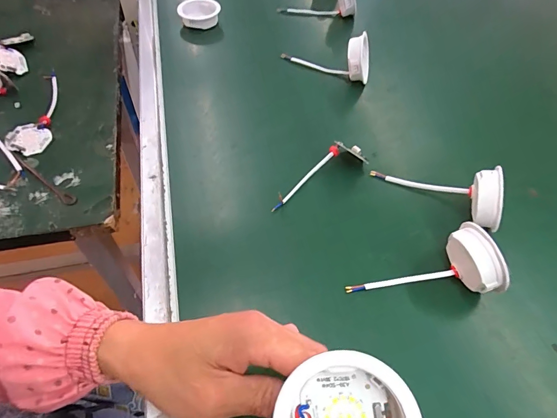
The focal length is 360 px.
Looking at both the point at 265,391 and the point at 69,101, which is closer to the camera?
the point at 265,391

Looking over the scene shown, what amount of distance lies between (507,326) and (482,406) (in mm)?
87

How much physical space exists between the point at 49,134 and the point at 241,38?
1.154ft

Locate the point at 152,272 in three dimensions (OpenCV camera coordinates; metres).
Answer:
(-0.127, 0.064, 0.365)

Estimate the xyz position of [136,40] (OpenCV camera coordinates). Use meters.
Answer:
(-0.273, -0.324, 0.695)

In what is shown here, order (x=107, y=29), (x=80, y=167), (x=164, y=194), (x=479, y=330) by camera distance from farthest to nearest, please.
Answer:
(x=107, y=29), (x=80, y=167), (x=164, y=194), (x=479, y=330)

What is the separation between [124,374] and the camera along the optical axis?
0.22 metres

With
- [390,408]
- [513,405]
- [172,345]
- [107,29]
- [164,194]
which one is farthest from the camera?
[107,29]

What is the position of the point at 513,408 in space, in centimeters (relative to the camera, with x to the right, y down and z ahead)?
(20.4, 17.3, 31.5)

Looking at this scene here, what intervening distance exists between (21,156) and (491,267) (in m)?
0.57

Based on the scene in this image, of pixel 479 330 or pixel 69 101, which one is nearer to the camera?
pixel 479 330

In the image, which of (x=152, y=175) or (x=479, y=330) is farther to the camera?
(x=152, y=175)

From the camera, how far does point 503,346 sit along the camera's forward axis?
35.1cm

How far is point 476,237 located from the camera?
35.4cm

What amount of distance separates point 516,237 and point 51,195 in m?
0.62

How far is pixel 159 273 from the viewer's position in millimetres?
368

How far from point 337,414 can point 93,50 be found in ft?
2.20

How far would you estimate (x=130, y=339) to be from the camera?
0.768 ft

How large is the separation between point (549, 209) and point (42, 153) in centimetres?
68.1

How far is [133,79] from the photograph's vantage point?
75.3 centimetres

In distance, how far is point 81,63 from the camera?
602 mm

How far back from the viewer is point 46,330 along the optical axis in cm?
23.6

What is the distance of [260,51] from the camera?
2.084 feet
